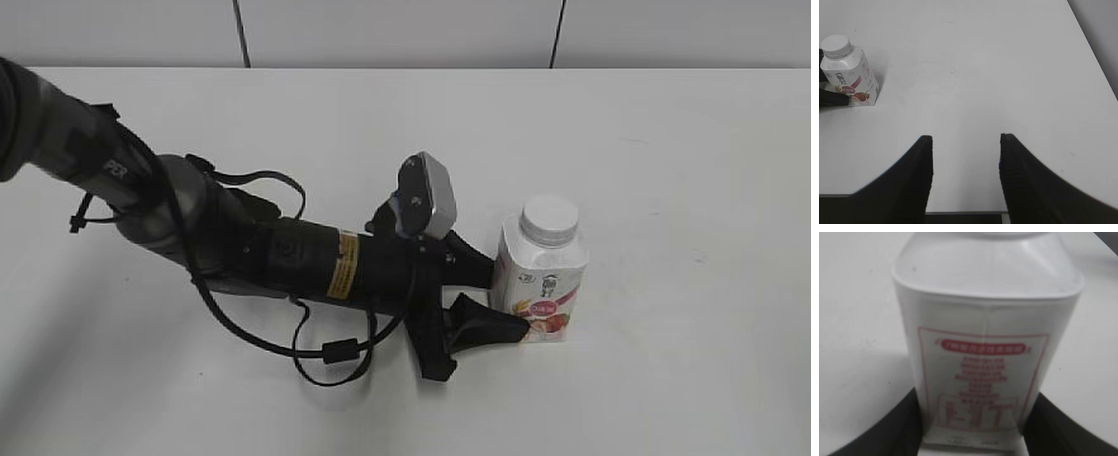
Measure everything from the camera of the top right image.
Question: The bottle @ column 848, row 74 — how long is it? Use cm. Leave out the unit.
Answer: 12.4

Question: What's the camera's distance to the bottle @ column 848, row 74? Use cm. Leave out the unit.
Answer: 35.2

